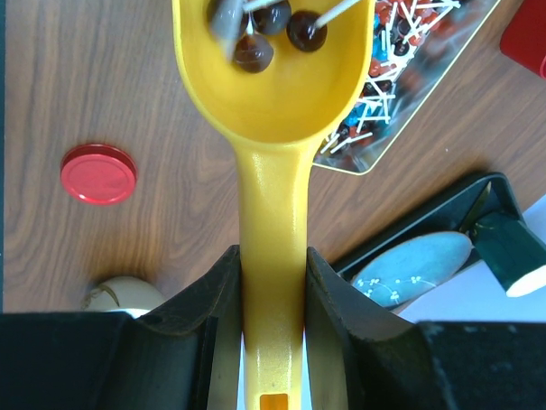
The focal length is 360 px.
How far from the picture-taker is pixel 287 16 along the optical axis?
12.0 centimetres

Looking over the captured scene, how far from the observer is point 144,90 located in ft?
0.94

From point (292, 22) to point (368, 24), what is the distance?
26 millimetres

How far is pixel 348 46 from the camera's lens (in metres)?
0.12

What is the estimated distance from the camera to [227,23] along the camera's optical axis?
0.11 meters

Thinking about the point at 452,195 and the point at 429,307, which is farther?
the point at 429,307

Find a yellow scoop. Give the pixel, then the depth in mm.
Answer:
(274, 84), 122 mm

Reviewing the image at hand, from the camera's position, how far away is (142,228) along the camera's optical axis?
39.4 cm

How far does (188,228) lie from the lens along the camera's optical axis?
0.41 m

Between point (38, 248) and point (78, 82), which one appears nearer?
point (78, 82)

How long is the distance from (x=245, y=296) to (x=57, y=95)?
9.74 inches

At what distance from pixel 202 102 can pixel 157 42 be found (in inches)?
7.52

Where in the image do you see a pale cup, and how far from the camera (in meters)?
(125,296), 0.401 meters

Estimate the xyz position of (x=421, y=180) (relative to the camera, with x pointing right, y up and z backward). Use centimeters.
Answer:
(19.0, 3.2, -45.3)

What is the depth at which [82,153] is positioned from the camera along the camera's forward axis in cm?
30.1

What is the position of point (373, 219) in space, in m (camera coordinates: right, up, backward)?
(0.138, -0.021, -0.489)

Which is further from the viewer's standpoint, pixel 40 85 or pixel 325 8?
pixel 40 85

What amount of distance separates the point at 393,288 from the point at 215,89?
1.971 ft

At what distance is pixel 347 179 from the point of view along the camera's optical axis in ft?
1.38
